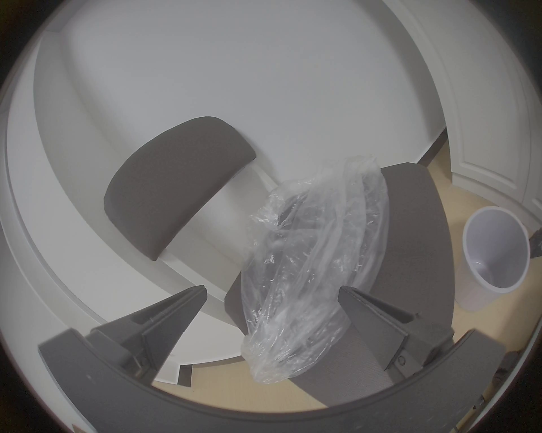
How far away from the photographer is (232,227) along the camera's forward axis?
543 mm

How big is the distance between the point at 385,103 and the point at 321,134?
1.238ft

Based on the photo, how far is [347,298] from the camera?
0.262 feet

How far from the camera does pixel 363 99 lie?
0.412 metres

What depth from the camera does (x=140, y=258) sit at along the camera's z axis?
264 millimetres

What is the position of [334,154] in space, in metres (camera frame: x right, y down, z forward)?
(0.238, -0.235, 0.495)

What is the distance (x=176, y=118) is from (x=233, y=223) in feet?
1.352

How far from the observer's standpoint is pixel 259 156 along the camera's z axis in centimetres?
45.8

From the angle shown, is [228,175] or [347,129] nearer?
[228,175]

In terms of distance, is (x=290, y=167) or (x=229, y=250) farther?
(x=229, y=250)

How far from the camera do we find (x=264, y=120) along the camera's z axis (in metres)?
0.411

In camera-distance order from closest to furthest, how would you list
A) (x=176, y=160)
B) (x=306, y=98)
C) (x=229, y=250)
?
(x=176, y=160) → (x=306, y=98) → (x=229, y=250)

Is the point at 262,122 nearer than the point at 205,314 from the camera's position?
No

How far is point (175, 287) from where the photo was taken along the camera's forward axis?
30.1 cm

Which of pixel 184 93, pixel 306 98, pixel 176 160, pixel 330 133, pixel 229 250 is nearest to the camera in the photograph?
pixel 176 160

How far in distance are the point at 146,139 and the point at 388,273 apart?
2.211ft

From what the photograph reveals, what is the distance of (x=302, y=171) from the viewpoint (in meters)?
0.506

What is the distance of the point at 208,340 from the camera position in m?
0.395

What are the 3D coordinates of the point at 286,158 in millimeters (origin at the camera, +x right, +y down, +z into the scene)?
(53, -199, 477)

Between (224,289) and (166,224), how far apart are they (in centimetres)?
20.2

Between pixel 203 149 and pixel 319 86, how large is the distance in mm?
440

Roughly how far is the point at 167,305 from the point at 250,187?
0.452m

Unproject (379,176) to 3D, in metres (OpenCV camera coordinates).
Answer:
(0.211, -0.078, 0.237)
